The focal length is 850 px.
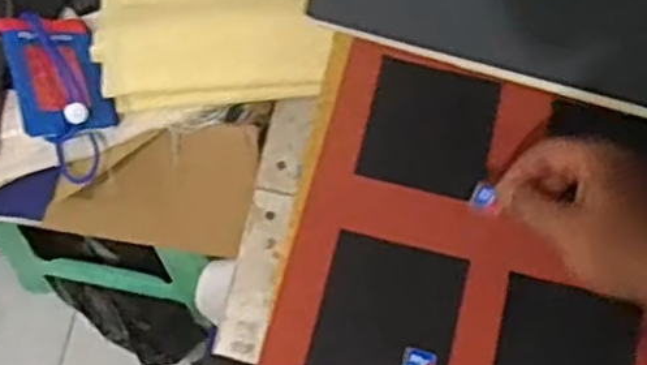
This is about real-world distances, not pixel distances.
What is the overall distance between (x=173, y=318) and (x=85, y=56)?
585 millimetres

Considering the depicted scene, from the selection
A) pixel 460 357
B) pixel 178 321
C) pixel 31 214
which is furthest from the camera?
pixel 178 321

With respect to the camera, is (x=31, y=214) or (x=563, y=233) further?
(x=31, y=214)

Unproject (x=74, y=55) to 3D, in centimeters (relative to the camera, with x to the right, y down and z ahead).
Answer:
(-21.3, -10.8, 74.1)

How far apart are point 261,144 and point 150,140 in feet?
0.316

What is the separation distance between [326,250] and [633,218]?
0.687ft

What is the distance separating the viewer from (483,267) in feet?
1.861

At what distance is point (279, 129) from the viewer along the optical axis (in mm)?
766

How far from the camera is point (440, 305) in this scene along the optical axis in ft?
1.833

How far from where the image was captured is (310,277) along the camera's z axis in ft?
1.852

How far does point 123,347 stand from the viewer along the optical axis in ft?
4.155

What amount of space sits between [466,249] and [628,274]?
0.478 ft

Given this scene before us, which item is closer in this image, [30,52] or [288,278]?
[288,278]

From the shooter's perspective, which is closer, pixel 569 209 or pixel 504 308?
pixel 569 209

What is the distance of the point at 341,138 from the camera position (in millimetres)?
603

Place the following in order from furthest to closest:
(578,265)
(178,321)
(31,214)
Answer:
(178,321), (31,214), (578,265)

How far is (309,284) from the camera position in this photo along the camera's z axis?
56.2cm

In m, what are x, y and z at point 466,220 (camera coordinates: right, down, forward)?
(0.097, 0.026, 0.577)

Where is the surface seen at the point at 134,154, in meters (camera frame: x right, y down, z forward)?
(-0.164, -0.024, 0.746)

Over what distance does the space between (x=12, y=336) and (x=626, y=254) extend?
108.1 cm

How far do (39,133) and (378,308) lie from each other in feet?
1.083

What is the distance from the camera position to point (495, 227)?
57.2 centimetres

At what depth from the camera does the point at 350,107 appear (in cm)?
61.0
